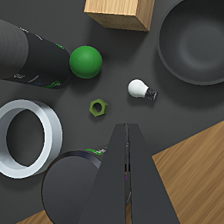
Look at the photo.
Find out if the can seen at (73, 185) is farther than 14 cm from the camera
Yes.

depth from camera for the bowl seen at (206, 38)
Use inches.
13.3

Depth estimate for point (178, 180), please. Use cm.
35.1

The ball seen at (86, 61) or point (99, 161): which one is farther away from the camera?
ball seen at (86, 61)

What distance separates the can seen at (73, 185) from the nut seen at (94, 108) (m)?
0.140

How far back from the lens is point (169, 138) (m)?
0.354

